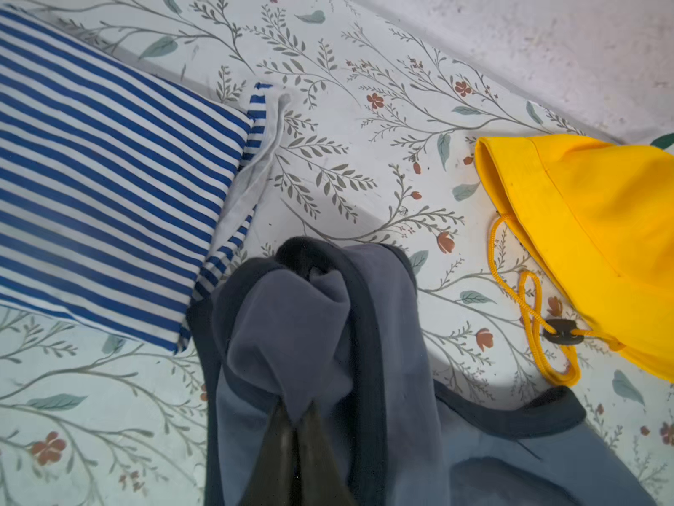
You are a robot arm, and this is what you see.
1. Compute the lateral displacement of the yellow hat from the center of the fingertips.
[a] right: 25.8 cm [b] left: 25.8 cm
[a]
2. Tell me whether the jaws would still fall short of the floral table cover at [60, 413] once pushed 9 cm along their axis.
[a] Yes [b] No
[b]
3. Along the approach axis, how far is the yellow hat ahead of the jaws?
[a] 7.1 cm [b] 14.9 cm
[b]
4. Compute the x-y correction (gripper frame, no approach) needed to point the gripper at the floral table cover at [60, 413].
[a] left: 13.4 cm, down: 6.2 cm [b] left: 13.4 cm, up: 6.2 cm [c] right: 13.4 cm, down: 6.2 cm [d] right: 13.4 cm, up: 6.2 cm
[a]
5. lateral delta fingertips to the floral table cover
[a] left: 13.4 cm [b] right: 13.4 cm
[a]
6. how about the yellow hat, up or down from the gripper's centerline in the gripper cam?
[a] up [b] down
[a]
